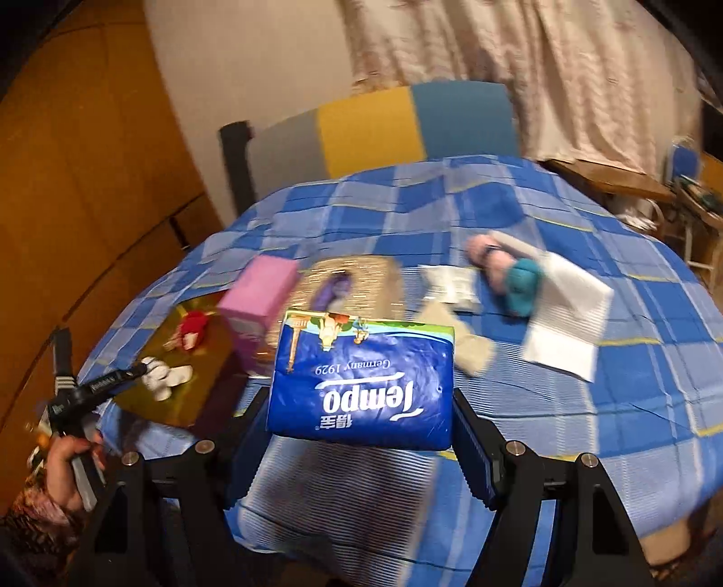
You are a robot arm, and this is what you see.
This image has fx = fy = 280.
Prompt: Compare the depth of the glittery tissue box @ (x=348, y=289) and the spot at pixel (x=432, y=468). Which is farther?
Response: glittery tissue box @ (x=348, y=289)

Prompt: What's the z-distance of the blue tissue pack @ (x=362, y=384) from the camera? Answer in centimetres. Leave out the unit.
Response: 9.5

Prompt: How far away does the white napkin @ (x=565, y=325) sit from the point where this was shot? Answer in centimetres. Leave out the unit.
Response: 27.9

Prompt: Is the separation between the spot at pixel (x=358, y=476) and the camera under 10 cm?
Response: No.

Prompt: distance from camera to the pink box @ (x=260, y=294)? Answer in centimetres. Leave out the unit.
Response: 28.7

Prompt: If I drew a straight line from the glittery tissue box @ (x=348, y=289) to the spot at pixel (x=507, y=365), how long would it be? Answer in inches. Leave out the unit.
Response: 7.9

